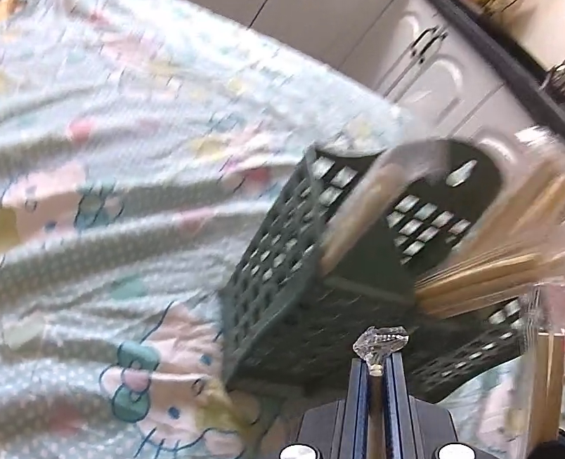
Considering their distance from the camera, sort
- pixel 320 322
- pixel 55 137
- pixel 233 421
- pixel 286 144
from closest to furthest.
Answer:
1. pixel 320 322
2. pixel 233 421
3. pixel 55 137
4. pixel 286 144

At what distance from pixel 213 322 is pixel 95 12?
0.381 m

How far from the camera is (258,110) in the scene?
1.439 feet

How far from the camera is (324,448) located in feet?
0.258

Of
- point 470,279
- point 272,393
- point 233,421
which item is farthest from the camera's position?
point 272,393

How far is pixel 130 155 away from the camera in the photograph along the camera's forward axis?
12.15 inches

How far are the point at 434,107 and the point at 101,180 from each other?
3.244 ft

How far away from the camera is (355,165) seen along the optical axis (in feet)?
0.718

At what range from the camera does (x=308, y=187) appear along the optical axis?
0.641 ft

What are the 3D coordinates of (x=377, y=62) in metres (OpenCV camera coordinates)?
(0.311, -0.600, 1.434)

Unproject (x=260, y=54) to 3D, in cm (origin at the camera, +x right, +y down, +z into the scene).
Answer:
(-3.6, -22.6, 53.2)

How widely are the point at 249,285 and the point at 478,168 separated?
0.143m

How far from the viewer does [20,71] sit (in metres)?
0.304

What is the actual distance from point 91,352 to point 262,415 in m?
0.101

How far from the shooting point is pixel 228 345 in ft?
0.785

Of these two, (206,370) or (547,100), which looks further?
(547,100)

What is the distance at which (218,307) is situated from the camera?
0.267 meters

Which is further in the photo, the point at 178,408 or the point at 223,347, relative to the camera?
the point at 223,347

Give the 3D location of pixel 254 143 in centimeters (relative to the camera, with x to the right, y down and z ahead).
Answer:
(-2.7, -7.9, 39.7)

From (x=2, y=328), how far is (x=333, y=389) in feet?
0.668

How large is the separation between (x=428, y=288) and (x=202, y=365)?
0.431 ft

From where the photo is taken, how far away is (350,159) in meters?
0.217

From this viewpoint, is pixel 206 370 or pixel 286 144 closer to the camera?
pixel 206 370
